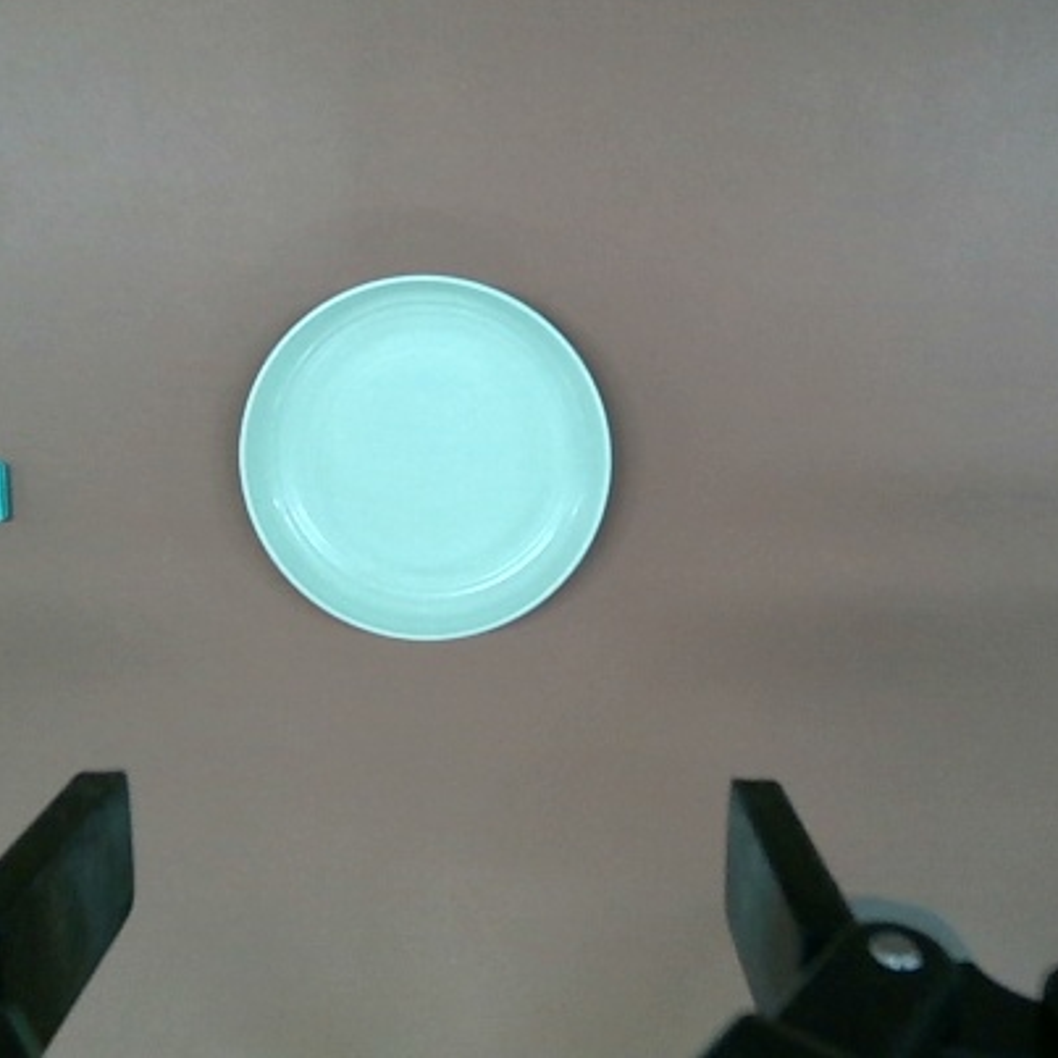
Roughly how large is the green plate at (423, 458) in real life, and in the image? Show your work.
True size ≈ 19.8 cm
Edges: (240, 459), (613, 459)
Size in the image = 613 - 240 = 373 px
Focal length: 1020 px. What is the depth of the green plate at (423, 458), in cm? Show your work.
Depth = focal length × true size / size in the image = 1020 × 19.8 / 373 = 54.1 cm
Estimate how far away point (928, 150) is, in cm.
53.0
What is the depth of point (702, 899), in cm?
60.4
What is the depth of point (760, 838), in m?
0.128
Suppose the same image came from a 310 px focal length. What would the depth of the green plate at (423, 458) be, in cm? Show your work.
Depth = focal length × true size / size in the image = 310 × 19.8 / 373 = 16.5 cm
